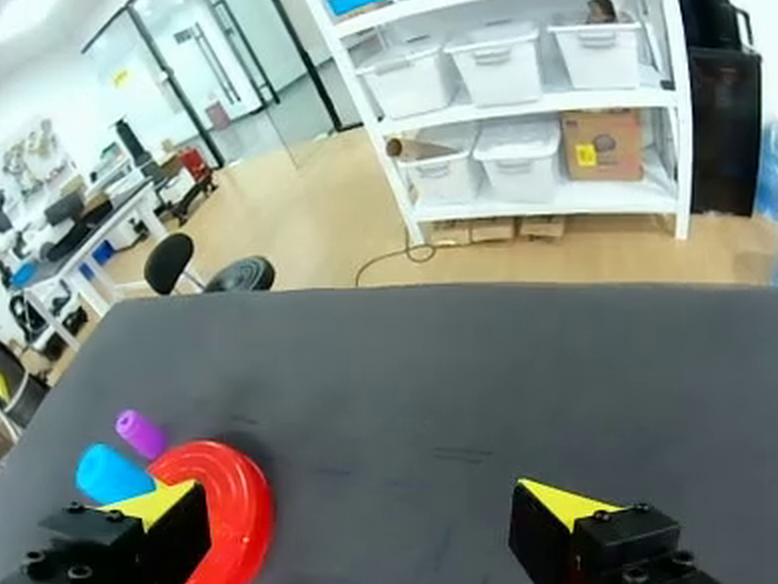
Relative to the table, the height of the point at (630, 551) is 19.0 cm.
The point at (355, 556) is 0.0 cm above the table.
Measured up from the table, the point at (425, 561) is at 0.0 cm.
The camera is 27.4 cm above the table.
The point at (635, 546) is 19.0 cm above the table.
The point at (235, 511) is 2.1 cm above the table.
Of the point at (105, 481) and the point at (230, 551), the point at (105, 481) is higher.
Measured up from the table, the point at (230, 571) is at 2.1 cm.
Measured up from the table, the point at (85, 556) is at 23.0 cm.
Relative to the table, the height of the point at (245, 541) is 2.0 cm.
